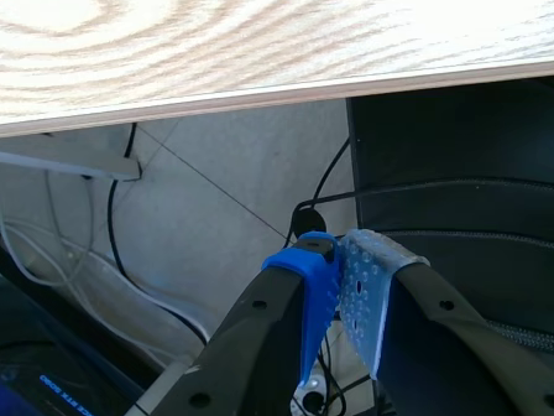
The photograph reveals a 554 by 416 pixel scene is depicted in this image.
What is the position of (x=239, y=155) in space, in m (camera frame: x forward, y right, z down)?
(0.856, -0.064, -0.091)

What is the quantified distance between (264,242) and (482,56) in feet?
2.44

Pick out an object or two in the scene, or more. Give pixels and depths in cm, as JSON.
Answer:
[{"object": "table", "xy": [272, 11], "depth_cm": 12.8}]

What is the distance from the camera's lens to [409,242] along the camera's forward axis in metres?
0.36

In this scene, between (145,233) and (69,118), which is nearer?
(69,118)

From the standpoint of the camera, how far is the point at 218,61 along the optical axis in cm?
12.9

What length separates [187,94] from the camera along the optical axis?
0.13 metres

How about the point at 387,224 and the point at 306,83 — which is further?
the point at 387,224

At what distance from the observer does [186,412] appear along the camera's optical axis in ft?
0.20

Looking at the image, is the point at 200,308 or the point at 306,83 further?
the point at 200,308

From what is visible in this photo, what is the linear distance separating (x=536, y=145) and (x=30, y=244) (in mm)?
831

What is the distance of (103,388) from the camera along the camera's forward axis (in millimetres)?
770

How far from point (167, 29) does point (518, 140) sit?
0.30 m

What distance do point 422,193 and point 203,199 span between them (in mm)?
558

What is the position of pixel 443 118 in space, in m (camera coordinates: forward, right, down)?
(0.355, 0.123, -0.066)

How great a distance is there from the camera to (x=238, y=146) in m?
0.86

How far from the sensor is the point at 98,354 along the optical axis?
786 mm

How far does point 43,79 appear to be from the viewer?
0.13 m
